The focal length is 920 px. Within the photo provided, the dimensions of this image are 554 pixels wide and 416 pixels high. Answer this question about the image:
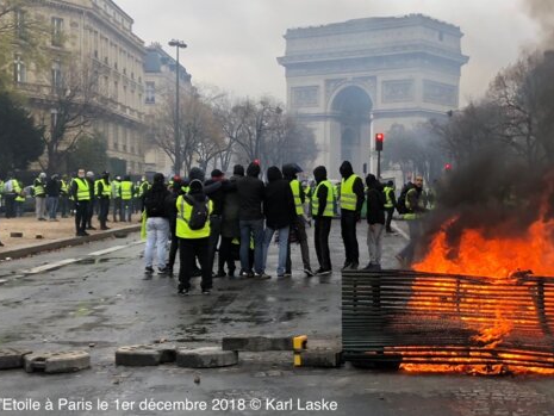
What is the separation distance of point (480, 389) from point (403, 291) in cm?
124

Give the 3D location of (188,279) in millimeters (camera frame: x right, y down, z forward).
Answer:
(-1159, 950, 12390)

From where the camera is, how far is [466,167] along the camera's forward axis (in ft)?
39.8

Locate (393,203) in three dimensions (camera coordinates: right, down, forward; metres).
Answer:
(3.65, -0.15, 28.46)

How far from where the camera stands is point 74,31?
7776 cm

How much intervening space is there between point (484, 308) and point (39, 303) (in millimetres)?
6514

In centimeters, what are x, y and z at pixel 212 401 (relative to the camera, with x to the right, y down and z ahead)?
(-41, 123, 594)

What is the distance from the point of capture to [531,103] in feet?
36.8

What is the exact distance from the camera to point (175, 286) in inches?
522

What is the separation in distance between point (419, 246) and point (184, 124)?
6660 centimetres

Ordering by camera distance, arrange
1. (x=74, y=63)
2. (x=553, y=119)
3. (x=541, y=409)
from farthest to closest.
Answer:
1. (x=74, y=63)
2. (x=553, y=119)
3. (x=541, y=409)

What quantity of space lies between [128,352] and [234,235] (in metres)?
6.90

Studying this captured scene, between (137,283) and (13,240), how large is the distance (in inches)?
399

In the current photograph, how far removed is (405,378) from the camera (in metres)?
6.53

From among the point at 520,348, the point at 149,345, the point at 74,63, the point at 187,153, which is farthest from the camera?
the point at 187,153

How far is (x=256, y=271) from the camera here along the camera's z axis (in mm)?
14604

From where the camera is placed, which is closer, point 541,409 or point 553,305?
point 541,409

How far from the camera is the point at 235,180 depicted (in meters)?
14.0

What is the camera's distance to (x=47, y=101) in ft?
214

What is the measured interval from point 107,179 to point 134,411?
22036 millimetres

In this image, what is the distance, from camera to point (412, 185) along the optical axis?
1998cm

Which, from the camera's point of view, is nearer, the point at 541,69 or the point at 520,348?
the point at 520,348

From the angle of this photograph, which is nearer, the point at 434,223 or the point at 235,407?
the point at 235,407
